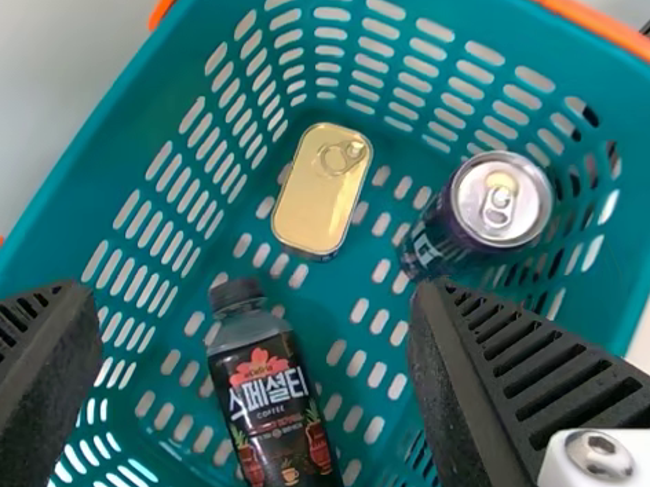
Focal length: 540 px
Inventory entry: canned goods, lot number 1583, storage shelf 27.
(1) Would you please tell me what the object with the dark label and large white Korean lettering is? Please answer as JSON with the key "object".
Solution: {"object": "coffee bottle"}
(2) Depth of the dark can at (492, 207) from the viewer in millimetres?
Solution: The depth is 299 mm.
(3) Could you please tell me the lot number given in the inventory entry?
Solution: The lot number in the entry is 1583.
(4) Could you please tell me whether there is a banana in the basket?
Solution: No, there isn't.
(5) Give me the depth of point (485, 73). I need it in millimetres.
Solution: 353 mm or so.
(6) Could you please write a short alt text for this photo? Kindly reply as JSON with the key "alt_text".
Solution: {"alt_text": "A robot gripper above a teal plastic basket holding a bottle, a drink can and a gold tin"}
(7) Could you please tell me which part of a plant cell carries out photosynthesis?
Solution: Photosynthesis takes place in the chloroplasts.
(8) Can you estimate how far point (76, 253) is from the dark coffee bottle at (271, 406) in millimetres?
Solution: I get 157 mm.
